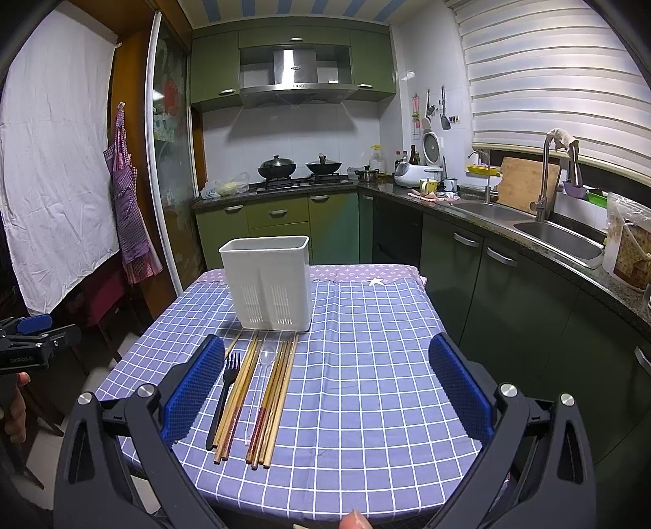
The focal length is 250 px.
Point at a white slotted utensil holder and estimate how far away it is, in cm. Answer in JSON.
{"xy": [270, 281], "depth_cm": 39.5}
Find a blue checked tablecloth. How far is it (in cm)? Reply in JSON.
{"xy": [366, 366], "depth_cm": 34.9}
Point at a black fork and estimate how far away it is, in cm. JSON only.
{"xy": [226, 391], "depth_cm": 31.1}
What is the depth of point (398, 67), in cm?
160.4
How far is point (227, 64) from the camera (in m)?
1.40
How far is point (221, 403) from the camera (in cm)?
28.9
